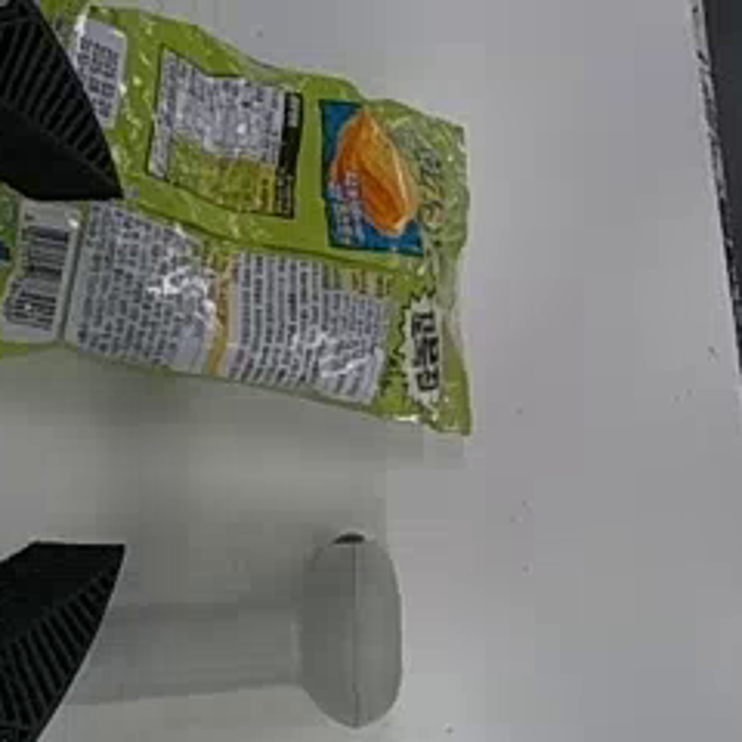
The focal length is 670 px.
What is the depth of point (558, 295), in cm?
42.0
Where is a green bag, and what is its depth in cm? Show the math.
Location: (264, 270)
Edges: (182, 372), (224, 44)
Span in pixels = √((224 - 182)² + (372 - 44)²) = 331 px
Real span ≈ 14.0 cm
Depth = focal length × real span / span in pixels = 670 × 14.0 / 331 = 28.3 cm
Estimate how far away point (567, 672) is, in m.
0.367
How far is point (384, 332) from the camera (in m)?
0.298
